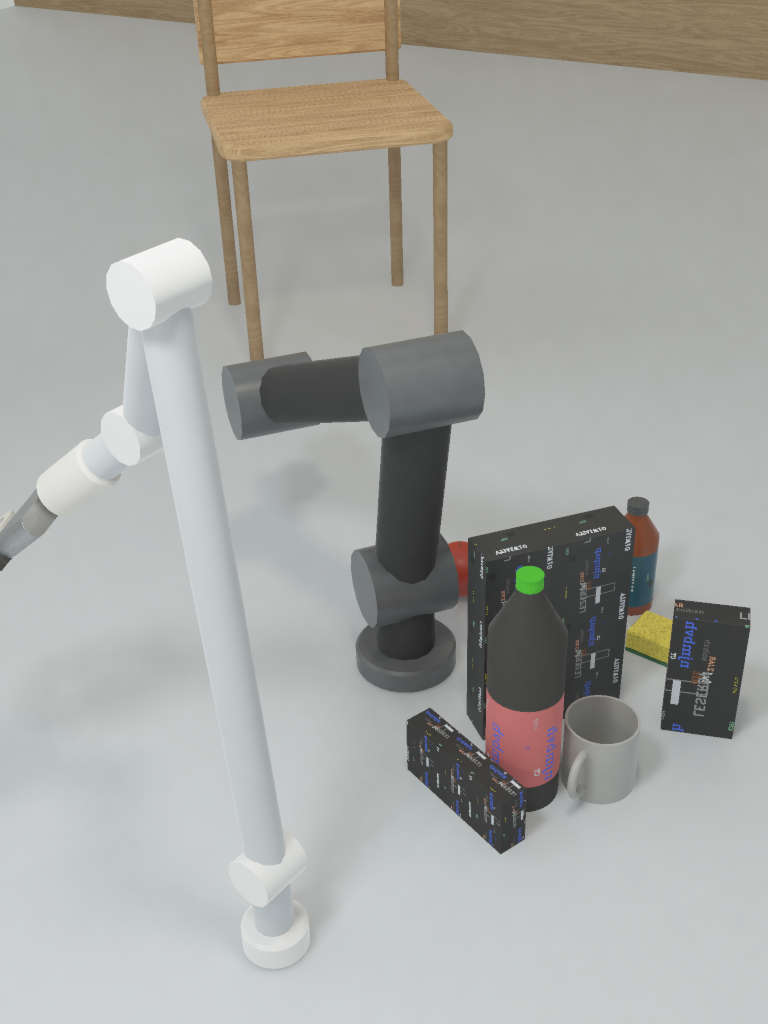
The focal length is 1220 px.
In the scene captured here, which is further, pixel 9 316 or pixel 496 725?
pixel 9 316

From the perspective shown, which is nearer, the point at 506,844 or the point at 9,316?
the point at 506,844

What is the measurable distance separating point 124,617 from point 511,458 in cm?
74.2

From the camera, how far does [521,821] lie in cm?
137.5

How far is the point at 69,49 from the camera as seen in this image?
5.174 meters

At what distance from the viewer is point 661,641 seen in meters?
1.638

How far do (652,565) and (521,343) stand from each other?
0.936m

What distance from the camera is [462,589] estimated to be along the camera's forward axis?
1759 mm

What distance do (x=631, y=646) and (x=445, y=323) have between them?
100.9 centimetres

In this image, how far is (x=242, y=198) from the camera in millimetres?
2245

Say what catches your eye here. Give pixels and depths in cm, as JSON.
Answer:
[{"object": "bottle", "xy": [527, 688], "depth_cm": 133.1}, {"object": "box", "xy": [705, 668], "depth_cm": 147.6}]

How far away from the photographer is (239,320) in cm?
268.2

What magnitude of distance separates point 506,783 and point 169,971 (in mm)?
410

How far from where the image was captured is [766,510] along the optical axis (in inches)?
77.50

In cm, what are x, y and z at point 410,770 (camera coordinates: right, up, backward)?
(3.2, -31.6, -149.1)

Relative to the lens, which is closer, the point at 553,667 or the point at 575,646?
the point at 553,667

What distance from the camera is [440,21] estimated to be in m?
4.927

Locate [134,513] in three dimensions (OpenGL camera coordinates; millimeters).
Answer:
(-413, -2, -2017)
